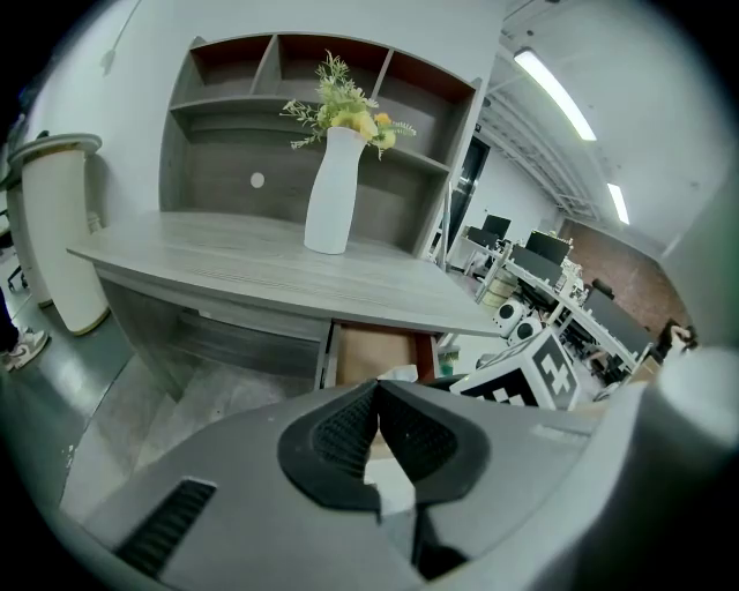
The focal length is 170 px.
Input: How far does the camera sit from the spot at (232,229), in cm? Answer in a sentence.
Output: The distance from the camera to the spot at (232,229) is 33.9 centimeters.
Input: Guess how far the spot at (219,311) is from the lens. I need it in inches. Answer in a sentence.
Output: From the viewpoint of this photo, the spot at (219,311) is 9.0 inches away.
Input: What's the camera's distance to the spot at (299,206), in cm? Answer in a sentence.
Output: The distance between the lens and the spot at (299,206) is 50.9 centimeters.
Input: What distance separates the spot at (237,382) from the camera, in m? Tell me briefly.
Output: The depth of the spot at (237,382) is 0.652 meters.
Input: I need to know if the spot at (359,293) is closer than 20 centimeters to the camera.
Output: No.
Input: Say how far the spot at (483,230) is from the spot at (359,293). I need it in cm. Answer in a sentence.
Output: The direct distance between the spot at (483,230) and the spot at (359,293) works out to 325.9 centimeters.
